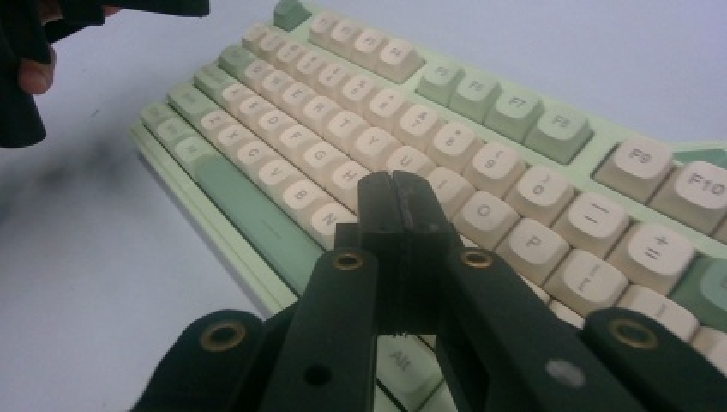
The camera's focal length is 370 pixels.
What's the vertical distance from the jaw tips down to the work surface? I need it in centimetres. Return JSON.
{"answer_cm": 5.1}
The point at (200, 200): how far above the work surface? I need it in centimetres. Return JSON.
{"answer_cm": 2.2}
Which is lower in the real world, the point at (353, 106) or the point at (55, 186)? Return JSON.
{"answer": "point at (55, 186)"}
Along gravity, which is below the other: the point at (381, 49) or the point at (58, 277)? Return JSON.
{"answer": "point at (58, 277)"}
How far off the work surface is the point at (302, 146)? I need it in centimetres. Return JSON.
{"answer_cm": 3.0}
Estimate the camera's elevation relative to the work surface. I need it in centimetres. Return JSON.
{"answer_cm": 14.8}
